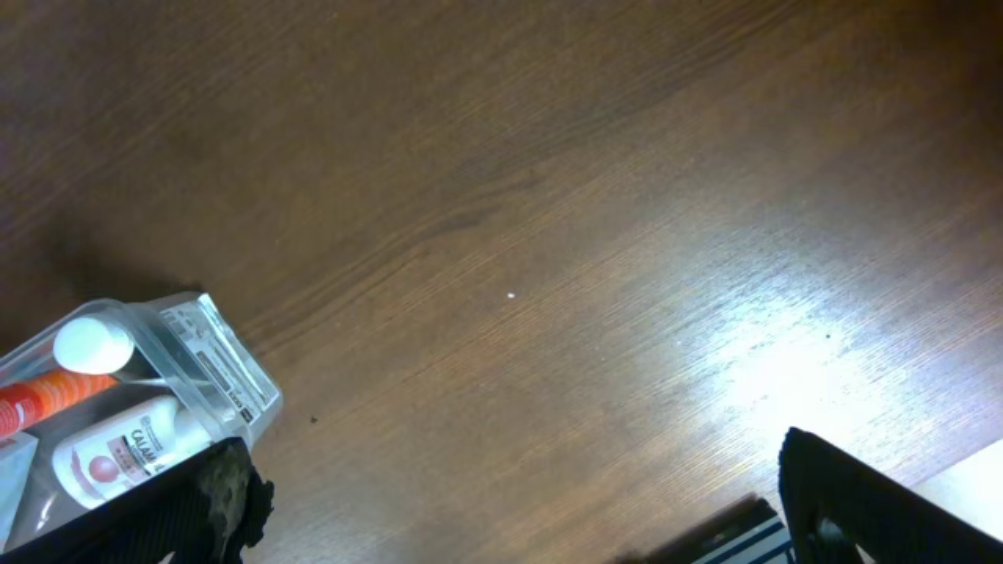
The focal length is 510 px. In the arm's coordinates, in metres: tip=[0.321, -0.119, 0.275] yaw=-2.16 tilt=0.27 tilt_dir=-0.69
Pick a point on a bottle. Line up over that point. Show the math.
Bottle: at (36, 398)
Where the gripper would land: (488, 265)
Error right in the image: about -0.271 m
Error up in the image: about -0.070 m
Image right, in the arm's axes = (cos(yaw), sin(yaw)) = (cos(-2.16), sin(-2.16)) = (-0.556, -0.831)
Image up, in the arm's axes = (-sin(yaw), cos(yaw)) = (0.831, -0.556)
Move = error right * image right + error up * image up = -0.271 * (-0.556, -0.831) + (-0.070) * (0.831, -0.556) = (0.093, 0.264) m
Goal = tip + move = (0.321, -0.119) + (0.093, 0.264) = (0.414, 0.145) m
Distance to move = sqrt(0.093^2 + 0.264^2) = 0.280 m
Lined up already (within 0.02 m)? 0.280 >= 0.02, so no
